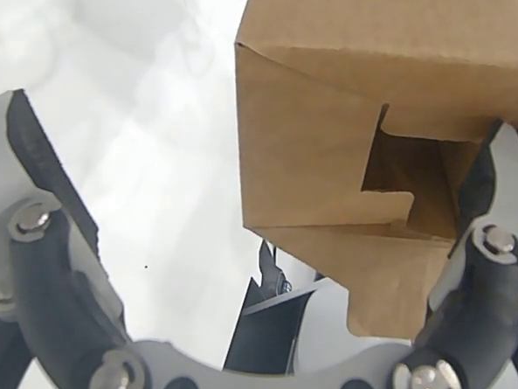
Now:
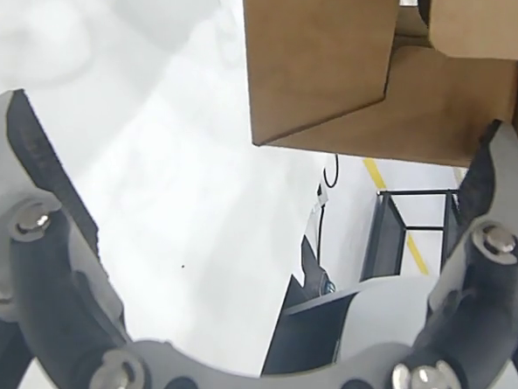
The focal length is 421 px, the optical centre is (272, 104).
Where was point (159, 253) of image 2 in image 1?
[120, 256]
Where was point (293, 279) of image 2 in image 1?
[252, 280]
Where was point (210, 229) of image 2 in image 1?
[171, 231]
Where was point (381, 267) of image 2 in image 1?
hidden
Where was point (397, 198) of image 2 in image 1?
hidden
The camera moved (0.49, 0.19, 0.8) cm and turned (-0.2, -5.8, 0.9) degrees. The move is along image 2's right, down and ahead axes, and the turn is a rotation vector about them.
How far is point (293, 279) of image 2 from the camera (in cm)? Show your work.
Match in image 1: (252, 280)
Lens distortion: small
With the camera's turn undone = (252, 280) rotated by (0.2, 5.8, -0.9) degrees = (297, 278)
Disparity in x = 297 - 293 = 4 px, too small to triangulate
Depth ≈ 91.8 cm
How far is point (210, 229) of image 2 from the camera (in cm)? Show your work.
Match in image 1: (171, 231)
Lens distortion: small
With the camera's turn undone = (171, 231) rotated by (0.2, 5.8, -0.9) degrees = (217, 228)
Disparity in x = 217 - 210 = 7 px, too small to triangulate
Depth ≈ 37.9 cm
